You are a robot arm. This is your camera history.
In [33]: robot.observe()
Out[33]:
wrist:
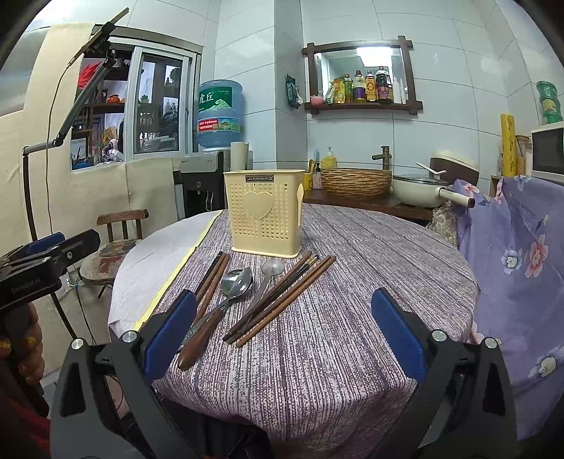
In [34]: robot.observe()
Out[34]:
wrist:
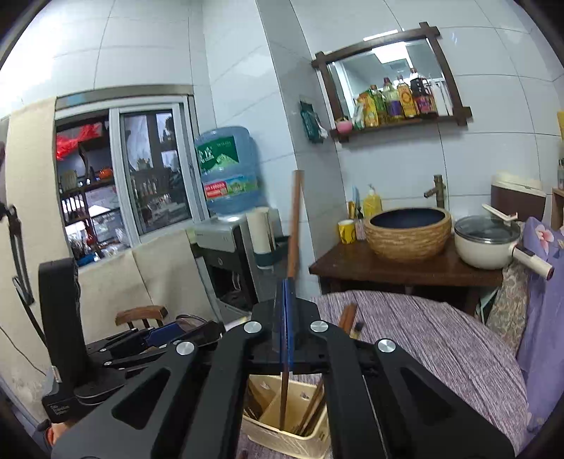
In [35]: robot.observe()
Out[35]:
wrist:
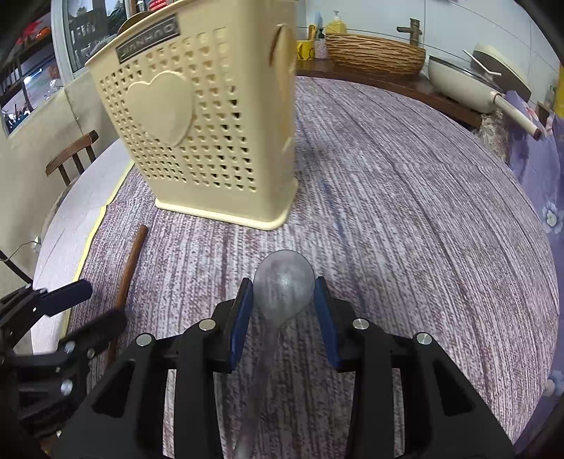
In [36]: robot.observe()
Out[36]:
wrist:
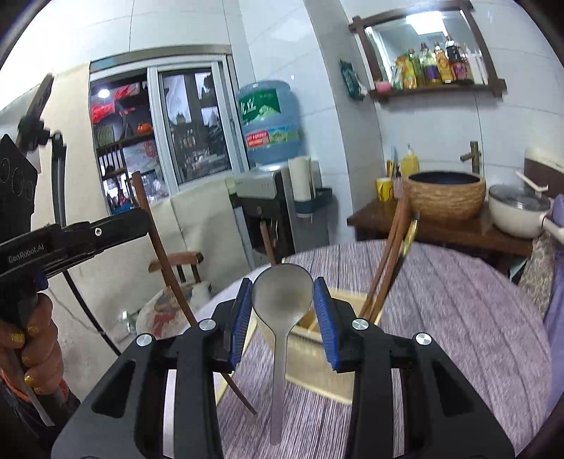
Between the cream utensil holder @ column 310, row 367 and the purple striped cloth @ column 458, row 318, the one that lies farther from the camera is the purple striped cloth.
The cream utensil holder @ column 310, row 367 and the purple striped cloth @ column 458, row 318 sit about twelve inches from each other.
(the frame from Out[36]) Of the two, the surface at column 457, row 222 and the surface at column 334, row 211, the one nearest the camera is the surface at column 457, row 222.
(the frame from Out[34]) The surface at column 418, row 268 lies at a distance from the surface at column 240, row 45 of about fifty-three inches.
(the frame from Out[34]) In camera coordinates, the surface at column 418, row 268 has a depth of twenty-six inches.
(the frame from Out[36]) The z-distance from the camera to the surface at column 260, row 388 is eleven inches.
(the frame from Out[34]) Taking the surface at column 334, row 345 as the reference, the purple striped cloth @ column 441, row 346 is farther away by ten inches.
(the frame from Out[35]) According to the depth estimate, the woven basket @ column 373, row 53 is eighteen inches from the camera.
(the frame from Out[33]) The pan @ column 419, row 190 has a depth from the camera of thirty inches.
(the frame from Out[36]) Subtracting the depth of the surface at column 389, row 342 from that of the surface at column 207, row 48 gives thirty inches.
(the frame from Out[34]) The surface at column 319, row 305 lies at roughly twenty-four inches from the camera.
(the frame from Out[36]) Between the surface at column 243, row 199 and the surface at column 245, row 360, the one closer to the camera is the surface at column 245, row 360.
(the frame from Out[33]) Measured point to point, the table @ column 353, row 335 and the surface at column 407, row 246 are twelve inches apart.
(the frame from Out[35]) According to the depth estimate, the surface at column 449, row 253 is five inches from the camera.
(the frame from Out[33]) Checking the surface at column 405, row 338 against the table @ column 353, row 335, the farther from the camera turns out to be the table @ column 353, row 335.
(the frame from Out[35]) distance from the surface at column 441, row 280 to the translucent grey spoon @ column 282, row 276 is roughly four inches
